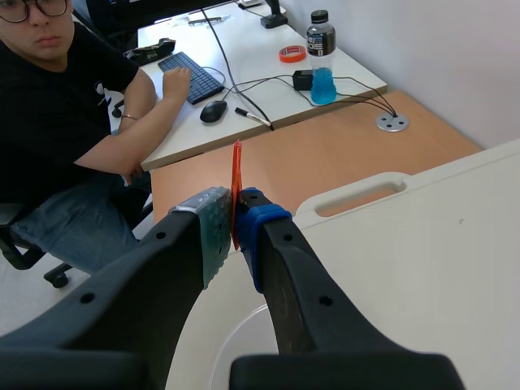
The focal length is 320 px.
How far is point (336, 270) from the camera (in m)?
0.285
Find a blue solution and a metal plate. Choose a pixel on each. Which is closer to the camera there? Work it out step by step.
Blue solution: at (323, 93), depth ≈ 84.9 cm
Metal plate: at (388, 123), depth ≈ 76.2 cm
Compare the depths: 76.2 < 84.9
Closer to the camera: metal plate
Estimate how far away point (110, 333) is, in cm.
6.2
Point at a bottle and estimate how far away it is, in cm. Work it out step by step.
Location: (320, 32)
Edges: (310, 57), (332, 56)
Span in pixels = sqrt((332 - 310)^2 + (57 - 56)^2) = 22 px
True span ≈ 5.4 cm
Depth = focal length * true span / span in pixels = 320 * 5.4 / 22 = 78.5 cm
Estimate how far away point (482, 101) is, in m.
0.620
